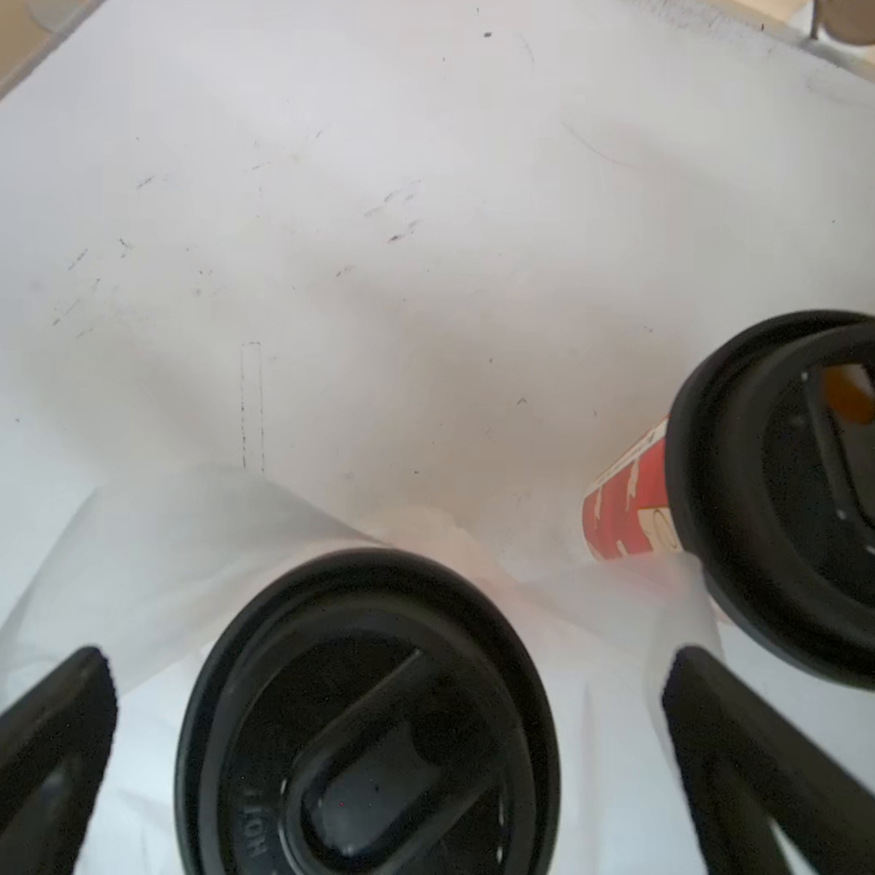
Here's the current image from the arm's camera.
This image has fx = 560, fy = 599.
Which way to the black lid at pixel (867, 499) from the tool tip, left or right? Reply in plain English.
With the gripper as reference, the black lid at pixel (867, 499) sits to the right.
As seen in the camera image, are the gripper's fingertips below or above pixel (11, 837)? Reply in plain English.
In the camera image, the gripper's fingertips are above pixel (11, 837).
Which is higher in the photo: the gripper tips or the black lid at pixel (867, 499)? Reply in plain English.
In the photo, the black lid at pixel (867, 499) appears higher than the gripper tips.
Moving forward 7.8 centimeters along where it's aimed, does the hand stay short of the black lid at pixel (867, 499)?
no
